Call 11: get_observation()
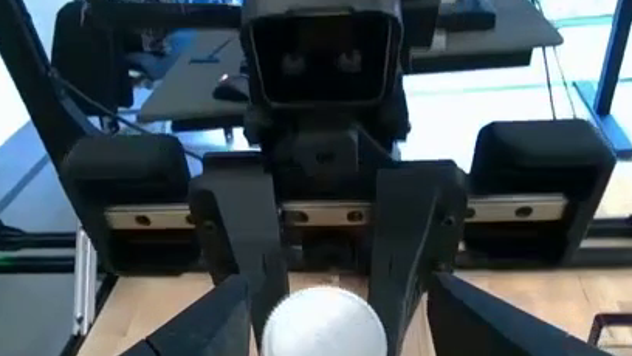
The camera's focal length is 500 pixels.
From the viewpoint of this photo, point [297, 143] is 17.3 cm away.
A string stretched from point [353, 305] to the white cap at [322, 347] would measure 1.2 cm.
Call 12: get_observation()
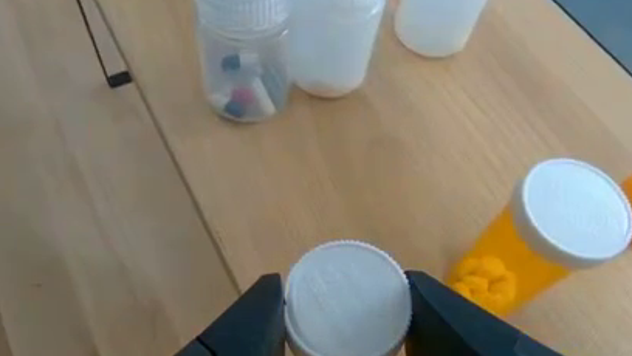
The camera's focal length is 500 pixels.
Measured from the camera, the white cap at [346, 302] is 9.6 cm away.
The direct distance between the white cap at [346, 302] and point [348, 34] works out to 11.0 cm.
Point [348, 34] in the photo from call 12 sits 17.7 cm from the camera.
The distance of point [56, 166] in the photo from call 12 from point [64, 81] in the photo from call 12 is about 7.7 cm.
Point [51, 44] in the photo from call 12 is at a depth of 39.7 cm.
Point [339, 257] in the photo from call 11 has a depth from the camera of 18.5 cm.
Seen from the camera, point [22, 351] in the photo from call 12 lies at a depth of 27.6 cm.
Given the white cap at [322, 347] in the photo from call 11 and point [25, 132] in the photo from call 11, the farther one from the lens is point [25, 132] in the photo from call 11.
